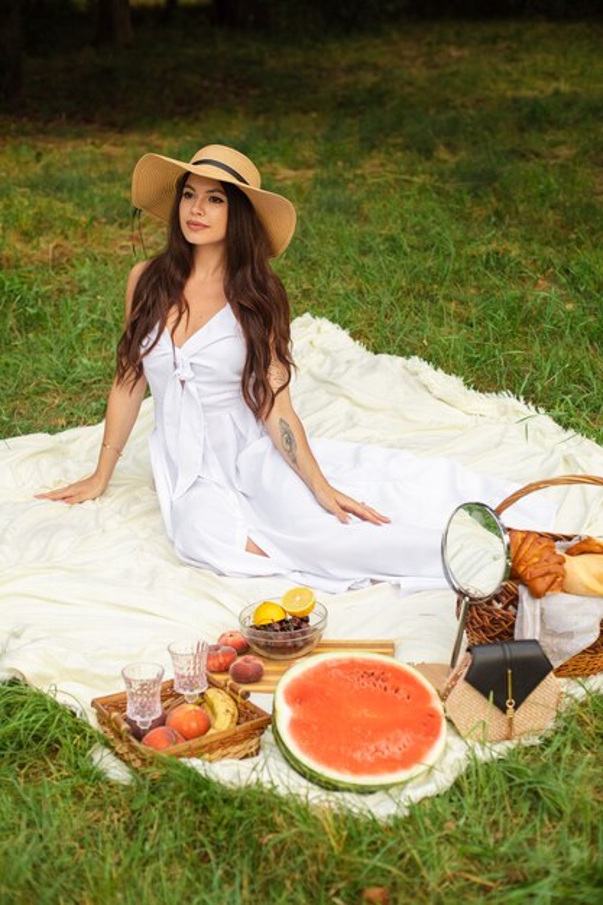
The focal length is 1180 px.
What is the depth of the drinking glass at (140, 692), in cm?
321.9
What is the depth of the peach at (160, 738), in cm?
315.6
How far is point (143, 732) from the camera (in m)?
3.21
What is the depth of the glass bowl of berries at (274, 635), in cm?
372.1
